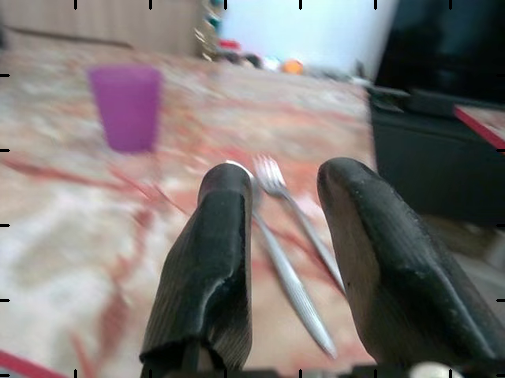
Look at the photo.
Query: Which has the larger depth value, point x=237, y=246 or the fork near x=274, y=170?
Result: the fork near x=274, y=170
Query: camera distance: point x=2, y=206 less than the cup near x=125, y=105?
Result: yes
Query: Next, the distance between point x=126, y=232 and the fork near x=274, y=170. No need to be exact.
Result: 0.16 meters
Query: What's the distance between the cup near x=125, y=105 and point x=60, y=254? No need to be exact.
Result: 0.16 meters
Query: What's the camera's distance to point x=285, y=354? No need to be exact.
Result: 0.16 meters
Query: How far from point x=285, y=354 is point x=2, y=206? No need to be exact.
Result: 0.23 meters
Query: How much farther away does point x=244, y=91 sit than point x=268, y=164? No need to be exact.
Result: 0.33 meters
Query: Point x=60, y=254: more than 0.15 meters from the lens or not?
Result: yes
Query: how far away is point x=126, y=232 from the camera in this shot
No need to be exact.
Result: 0.23 meters
